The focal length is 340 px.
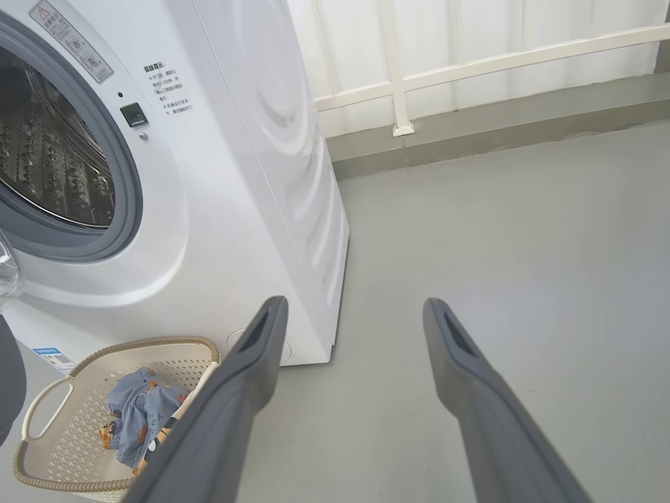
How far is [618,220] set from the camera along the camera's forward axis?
0.682 m

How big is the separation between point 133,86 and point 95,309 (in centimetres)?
37.4

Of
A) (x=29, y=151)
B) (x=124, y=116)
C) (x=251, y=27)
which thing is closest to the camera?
(x=124, y=116)

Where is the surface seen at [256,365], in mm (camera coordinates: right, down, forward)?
(-17, 25, 77)

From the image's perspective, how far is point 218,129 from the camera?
1.135 ft

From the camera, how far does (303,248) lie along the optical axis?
1.758 feet

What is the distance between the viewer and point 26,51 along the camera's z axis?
0.326 metres

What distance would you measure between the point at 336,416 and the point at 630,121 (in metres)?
1.120

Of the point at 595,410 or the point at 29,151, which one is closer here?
the point at 595,410

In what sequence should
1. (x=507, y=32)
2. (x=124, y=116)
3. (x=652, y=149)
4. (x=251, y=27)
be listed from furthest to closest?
(x=507, y=32)
(x=652, y=149)
(x=251, y=27)
(x=124, y=116)

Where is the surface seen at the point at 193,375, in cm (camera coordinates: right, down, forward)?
(-24.1, 21.1, 59.7)

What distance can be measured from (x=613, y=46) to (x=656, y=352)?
0.914m

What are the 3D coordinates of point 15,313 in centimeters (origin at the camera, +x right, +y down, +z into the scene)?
(-54.3, 10.5, 58.3)

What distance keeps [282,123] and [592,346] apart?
22.03 inches

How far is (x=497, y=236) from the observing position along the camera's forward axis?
0.749m

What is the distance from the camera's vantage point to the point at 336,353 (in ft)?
2.031

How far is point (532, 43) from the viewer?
0.976 meters

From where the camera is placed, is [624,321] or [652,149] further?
[652,149]

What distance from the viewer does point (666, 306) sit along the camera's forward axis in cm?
50.9

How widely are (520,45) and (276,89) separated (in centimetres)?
87.8

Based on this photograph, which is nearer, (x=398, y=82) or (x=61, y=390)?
(x=61, y=390)

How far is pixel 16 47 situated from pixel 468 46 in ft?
3.508

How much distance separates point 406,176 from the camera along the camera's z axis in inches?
42.37
